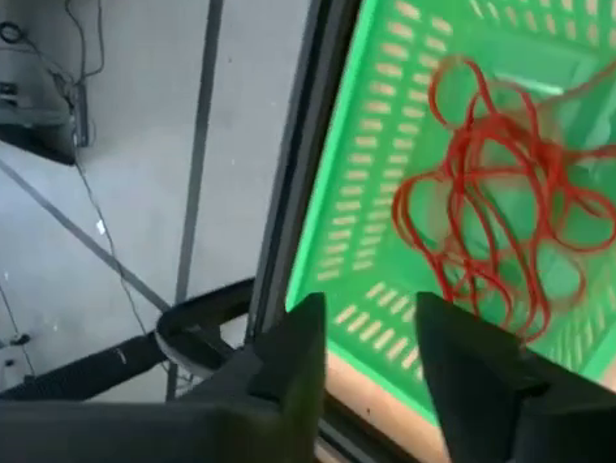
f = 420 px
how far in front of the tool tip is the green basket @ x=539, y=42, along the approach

7.4 cm

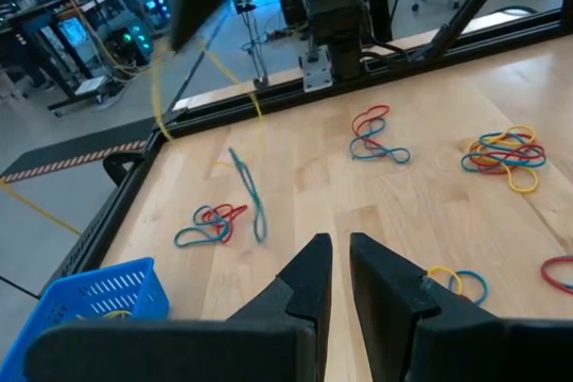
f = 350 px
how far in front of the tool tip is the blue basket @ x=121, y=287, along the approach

18.7 cm

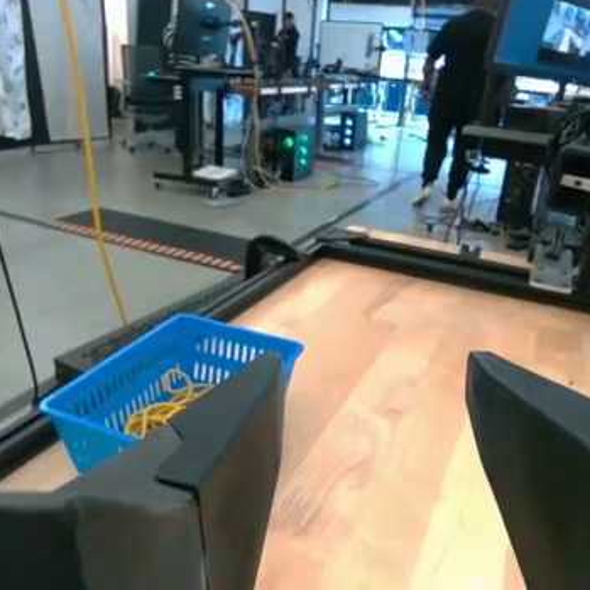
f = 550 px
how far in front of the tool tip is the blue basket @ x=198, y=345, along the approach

30.5 cm

